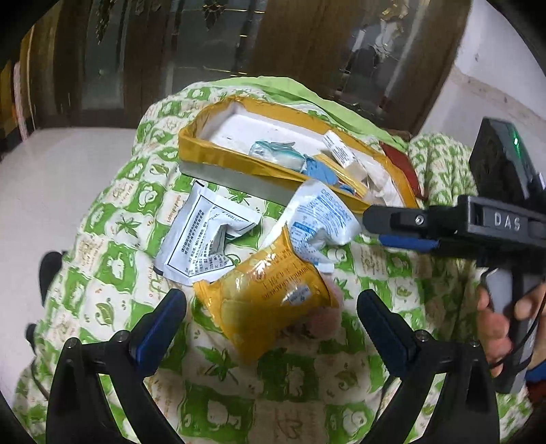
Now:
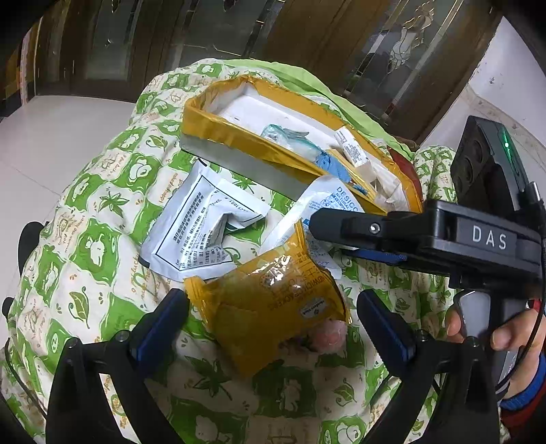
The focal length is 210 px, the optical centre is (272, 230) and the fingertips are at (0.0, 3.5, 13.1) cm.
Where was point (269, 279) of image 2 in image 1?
[260, 274]
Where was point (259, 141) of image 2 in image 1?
[246, 159]
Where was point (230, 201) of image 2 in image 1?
[227, 214]
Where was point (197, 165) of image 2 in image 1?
[195, 186]
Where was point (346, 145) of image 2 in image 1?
[333, 148]
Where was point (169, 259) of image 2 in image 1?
[180, 268]
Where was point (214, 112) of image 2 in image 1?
[206, 135]
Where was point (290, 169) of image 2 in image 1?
[277, 179]
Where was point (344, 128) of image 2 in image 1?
[330, 132]
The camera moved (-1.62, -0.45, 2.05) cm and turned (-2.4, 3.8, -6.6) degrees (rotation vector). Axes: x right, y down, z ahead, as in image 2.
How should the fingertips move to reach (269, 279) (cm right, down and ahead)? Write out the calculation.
Match in image 1: (260, 274)
Lens distortion: small
Without the rotation = (260, 274) rotated by (2.4, -3.8, 6.6) degrees = (242, 263)
Disparity in x = 242 - 269 = -27 px
Pixels from centre = 242 - 272 = -30 px
Depth = (focal length * move right - pixels from centre * move ahead) / disparity = (210 * (-1.62) - (-30) * 2.05) / (-27) = (-340.2 - (-61.5)) / (-27) = -278.7 / (-27) = 10.3 cm
Right of the camera = (x - centre x) * depth / focal length = (269 - 272) * 10.3 / 210 = -0.1 cm
Down from the camera = (y - centre y) * depth / focal length = (279 - 230) * 10.3 / 210 = 2.4 cm
Offset = (right, down, depth) - fingertips = (-0.1, 2.4, 10.3) - (0.0, 3.5, 13.1) = (-0.1, -1.1, -2.8) cm
Between the fingers? maybe
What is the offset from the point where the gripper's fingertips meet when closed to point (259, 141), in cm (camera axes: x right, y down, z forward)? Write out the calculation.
Match in image 1: (246, 159)
Lens distortion: small
Without the rotation = (246, 159) rotated by (2.4, -3.8, 6.6) degrees = (240, 145)
Disparity in x = 240 - 259 = -19 px
Pixels from centre = 240 - 272 = -32 px
Depth = (focal length * move right - pixels from centre * move ahead) / disparity = (210 * (-1.62) - (-32) * 2.05) / (-19) = (-340.2 - (-65.6)) / (-19) = -274.6 / (-19) = 14.5 cm
Right of the camera: about -1.0 cm
Down from the camera: about -6.5 cm
Offset = (right, down, depth) - fingertips = (-1.0, -6.5, 14.5) - (0.0, 3.5, 13.1) = (-1.0, -10.0, 1.4) cm
Between the fingers? no
